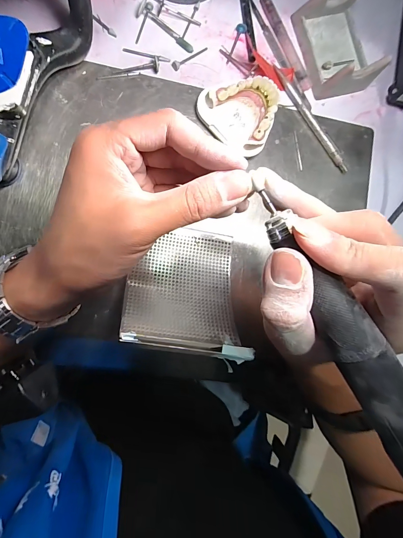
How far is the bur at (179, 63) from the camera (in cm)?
29.1
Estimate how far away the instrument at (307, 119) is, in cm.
30.2
